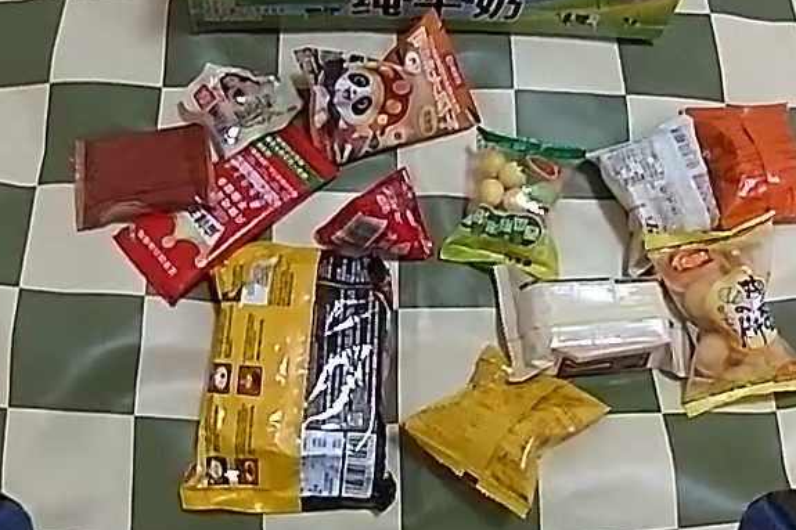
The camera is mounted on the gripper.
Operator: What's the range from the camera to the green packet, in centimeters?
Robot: 51.8 cm
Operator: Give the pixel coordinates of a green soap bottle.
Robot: I can't tell, because I don't see any green soap bottle.
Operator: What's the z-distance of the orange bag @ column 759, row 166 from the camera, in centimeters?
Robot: 51.8 cm
